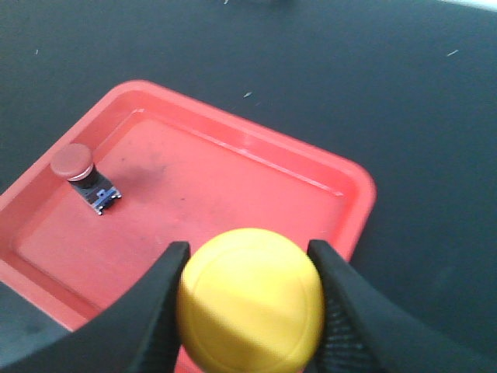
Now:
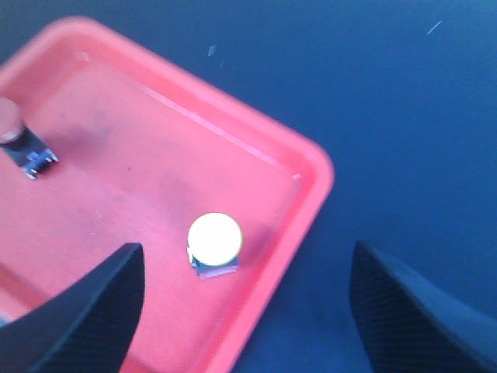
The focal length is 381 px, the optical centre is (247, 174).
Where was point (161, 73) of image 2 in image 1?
[207, 114]
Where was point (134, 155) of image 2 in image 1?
[187, 187]
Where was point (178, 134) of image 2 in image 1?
[225, 166]
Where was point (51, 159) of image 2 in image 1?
[115, 196]
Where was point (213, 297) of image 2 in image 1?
hidden
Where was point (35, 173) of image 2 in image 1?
[102, 209]
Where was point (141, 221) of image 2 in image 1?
[196, 245]
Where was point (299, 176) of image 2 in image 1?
[342, 193]
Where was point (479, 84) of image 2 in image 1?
out of view
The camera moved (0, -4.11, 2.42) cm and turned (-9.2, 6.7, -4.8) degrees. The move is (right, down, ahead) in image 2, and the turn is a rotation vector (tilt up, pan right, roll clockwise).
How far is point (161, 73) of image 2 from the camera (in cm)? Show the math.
Match in image 1: (207, 114)
Lens distortion: small
Corrected for the turn = (207, 114) rotated by (9.2, -6.7, 4.8) degrees = (167, 42)
Parallax in y = 42 - 73 = -31 px
Pixels from centre = 42 - 174 = -132 px
Depth = (focal length × move down - pixels from centre × move ahead) / parallax = (381 × (-4.11) - (-132) × 2.42) / (-31) = (-1565.91 - (-319.44)) / (-31) = -1246.47 / (-31) = 40.2 cm
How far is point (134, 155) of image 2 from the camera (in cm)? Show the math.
Match in image 1: (187, 187)
Lens distortion: small
Corrected for the turn = (187, 187) rotated by (9.2, -6.7, 4.8) degrees = (141, 118)
Parallax in y = 118 - 155 = -37 px
Pixels from centre = 118 - 174 = -56 px
Depth = (focal length × move down - pixels from centre × move ahead) / parallax = (381 × (-4.11) - (-56) × 2.42) / (-37) = (-1565.91 - (-135.52)) / (-37) = -1430.39 / (-37) = 38.7 cm
